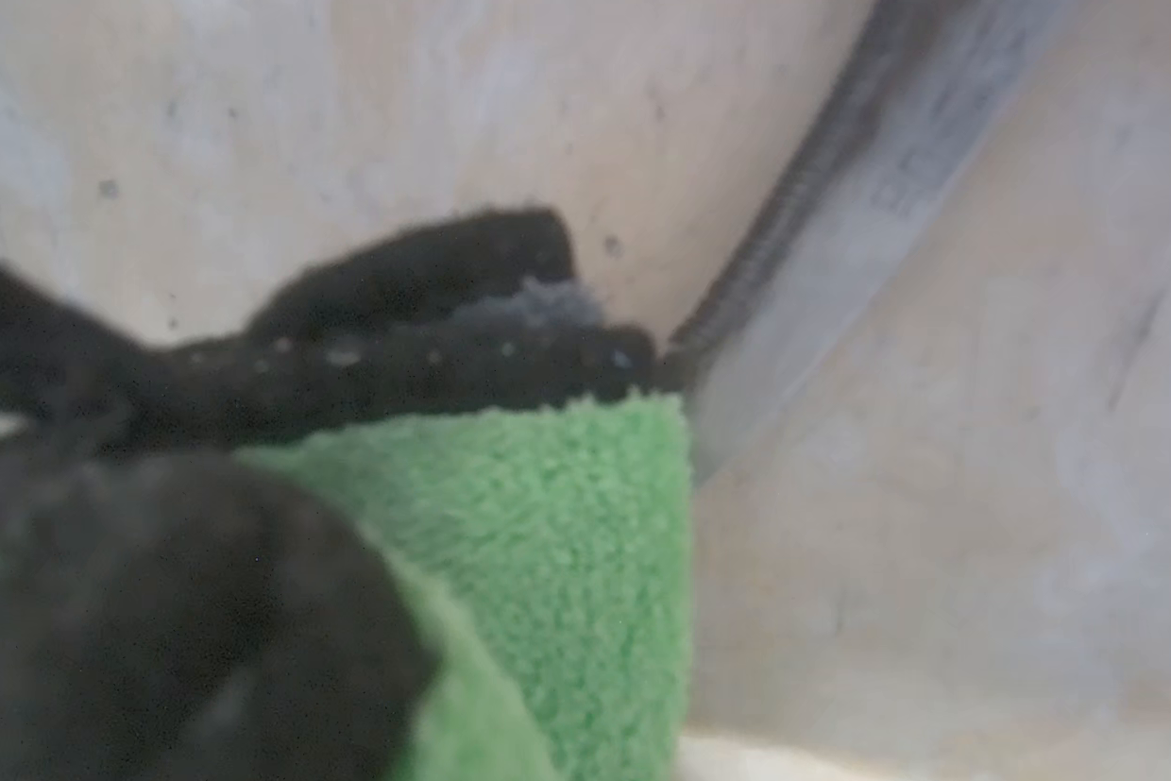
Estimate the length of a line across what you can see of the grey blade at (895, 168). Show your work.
True size ≈ 1.5 cm
Opposite edges: (815, 122), (944, 196)
Size in the image = √((944 - 815)² + (196 - 122)²) = 149 px
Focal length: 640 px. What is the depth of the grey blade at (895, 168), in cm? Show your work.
Distance = focal length × true size / size in the image = 640 × 1.5 / 149 = 6.4 cm
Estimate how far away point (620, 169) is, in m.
0.075
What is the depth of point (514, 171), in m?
0.079
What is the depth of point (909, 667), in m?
0.087
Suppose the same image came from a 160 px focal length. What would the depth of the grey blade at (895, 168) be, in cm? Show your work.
Distance = focal length × true size / size in the image = 160 × 1.5 / 149 = 1.6 cm
